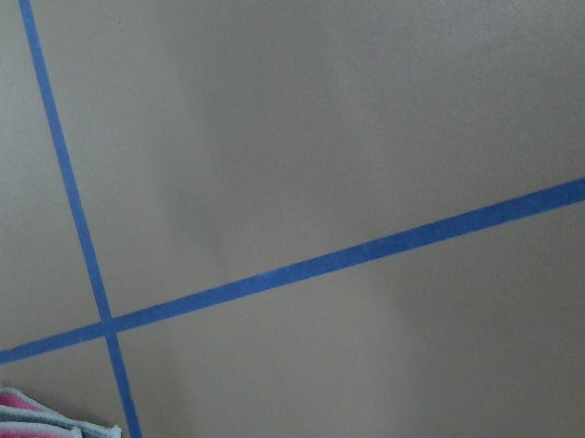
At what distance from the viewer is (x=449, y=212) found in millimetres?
229

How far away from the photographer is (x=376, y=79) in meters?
0.240

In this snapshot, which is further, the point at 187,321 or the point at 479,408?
the point at 187,321

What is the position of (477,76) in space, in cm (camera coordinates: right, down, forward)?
(9.0, -7.0, 22.1)

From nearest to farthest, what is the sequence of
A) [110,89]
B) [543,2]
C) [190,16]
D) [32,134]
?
[543,2] → [190,16] → [110,89] → [32,134]

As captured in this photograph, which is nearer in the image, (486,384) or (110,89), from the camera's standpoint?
(486,384)

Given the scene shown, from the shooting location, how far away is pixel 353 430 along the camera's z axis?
0.252 m

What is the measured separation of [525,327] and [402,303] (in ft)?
0.191

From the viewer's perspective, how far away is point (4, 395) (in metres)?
0.346

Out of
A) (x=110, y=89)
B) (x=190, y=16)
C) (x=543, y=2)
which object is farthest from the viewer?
(x=110, y=89)

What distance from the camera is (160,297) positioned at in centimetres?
29.5

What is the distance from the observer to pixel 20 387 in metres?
0.344

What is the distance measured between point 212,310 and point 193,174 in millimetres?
84

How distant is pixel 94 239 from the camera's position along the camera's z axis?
12.33 inches

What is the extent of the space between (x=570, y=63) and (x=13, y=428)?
409 mm

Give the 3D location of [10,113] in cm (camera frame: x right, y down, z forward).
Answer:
(-20.7, -7.8, 33.9)

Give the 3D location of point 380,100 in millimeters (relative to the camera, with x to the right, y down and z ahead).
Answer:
(46, -62, 239)

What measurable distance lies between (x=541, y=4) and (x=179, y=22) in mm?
201

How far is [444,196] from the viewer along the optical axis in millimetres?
229

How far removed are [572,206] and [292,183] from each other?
13.8 cm

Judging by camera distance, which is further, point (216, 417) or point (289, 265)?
point (216, 417)

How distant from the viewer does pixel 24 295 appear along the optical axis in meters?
0.339
